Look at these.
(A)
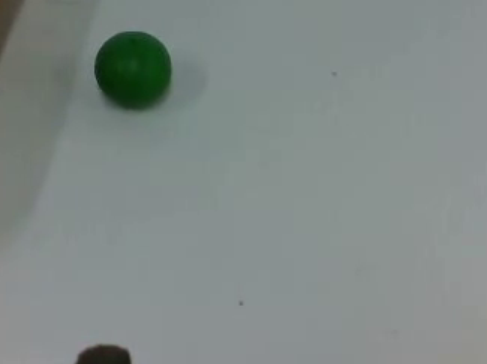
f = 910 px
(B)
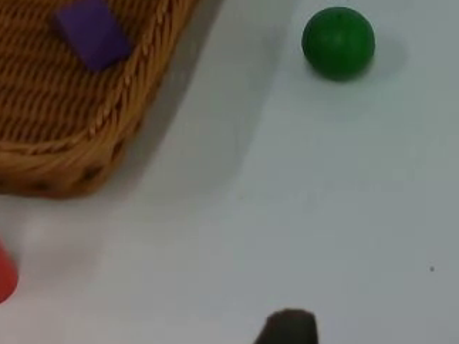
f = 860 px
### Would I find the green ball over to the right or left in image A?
left

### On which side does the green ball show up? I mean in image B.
right

